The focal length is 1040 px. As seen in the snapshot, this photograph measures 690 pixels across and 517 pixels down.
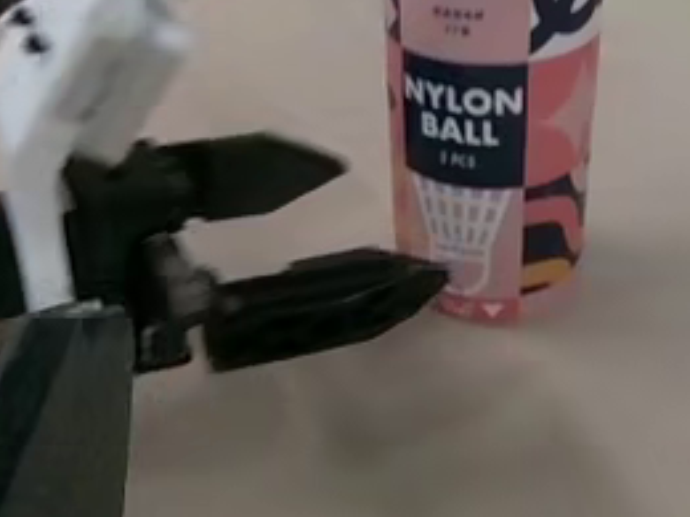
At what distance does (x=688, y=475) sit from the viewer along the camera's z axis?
0.29m

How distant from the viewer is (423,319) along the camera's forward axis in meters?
0.35

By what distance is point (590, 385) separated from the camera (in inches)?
12.59

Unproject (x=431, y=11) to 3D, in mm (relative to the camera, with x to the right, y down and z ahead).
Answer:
(25, -71, 295)

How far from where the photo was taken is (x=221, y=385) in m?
0.33

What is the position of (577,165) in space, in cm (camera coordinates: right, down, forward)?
(7.3, -2.9, 32.5)

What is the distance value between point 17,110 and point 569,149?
0.528 ft

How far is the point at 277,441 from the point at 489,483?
0.210ft

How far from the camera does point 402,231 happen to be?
0.35m

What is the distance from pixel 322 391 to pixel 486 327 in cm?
6.1

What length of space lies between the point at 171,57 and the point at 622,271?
0.19 m

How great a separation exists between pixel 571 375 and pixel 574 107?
0.08 m

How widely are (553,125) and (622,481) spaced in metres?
0.10

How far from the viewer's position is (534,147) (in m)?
0.31

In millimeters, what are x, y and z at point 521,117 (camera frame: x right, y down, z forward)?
(52, -41, 304)

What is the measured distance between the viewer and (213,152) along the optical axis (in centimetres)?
32.0

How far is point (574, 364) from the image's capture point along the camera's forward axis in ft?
1.08

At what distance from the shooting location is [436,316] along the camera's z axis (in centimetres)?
35.4
